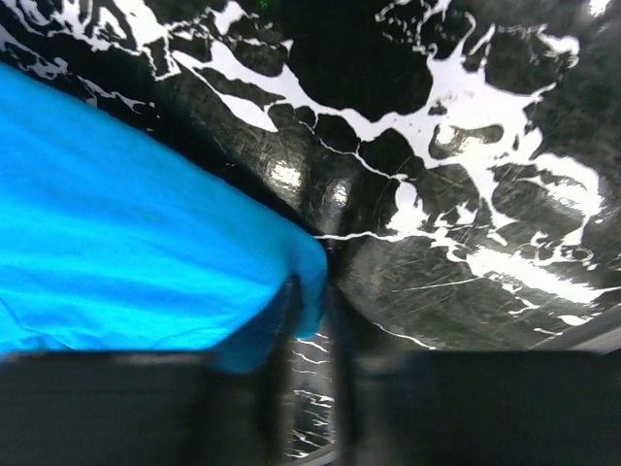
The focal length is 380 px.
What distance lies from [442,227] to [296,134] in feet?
0.18

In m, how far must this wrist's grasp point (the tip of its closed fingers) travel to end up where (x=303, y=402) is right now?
0.14

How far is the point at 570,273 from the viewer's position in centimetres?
12.5

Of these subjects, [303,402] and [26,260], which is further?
[303,402]

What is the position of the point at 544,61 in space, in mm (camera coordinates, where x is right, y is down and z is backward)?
(49, -37, -80)

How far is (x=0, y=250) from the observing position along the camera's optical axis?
13.0cm

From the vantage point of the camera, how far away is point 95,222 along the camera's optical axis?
115mm

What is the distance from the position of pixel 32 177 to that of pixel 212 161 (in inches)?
1.92

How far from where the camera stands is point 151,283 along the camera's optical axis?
14.0 cm

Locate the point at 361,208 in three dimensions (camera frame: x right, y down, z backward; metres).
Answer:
(0.015, -0.009, -0.118)

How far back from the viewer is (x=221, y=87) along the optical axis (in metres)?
0.10

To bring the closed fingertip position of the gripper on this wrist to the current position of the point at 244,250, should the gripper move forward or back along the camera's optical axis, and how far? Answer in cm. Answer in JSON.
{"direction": "back", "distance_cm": 2.7}

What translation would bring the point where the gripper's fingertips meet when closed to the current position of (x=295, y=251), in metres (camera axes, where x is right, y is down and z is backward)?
(-0.004, -0.015, 0.023)

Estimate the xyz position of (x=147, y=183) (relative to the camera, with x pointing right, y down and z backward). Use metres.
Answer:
(-0.046, -0.015, -0.104)

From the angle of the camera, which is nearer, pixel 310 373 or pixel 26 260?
pixel 26 260

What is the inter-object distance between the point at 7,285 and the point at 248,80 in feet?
0.43

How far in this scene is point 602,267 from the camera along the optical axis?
0.12m

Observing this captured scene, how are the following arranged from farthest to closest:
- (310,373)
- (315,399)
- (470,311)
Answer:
(315,399) → (310,373) → (470,311)

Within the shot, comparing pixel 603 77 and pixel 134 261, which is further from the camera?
pixel 134 261

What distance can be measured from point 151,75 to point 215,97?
17 millimetres

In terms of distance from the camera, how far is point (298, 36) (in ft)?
0.28

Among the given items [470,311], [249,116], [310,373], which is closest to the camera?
[249,116]

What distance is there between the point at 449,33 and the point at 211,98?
0.195 ft

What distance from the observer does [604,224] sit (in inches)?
4.26

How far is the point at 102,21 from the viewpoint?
0.290 feet

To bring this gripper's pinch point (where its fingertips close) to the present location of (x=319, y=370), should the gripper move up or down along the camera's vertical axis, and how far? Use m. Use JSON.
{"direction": "down", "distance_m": 0.054}

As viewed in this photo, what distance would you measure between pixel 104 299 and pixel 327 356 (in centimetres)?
10.8
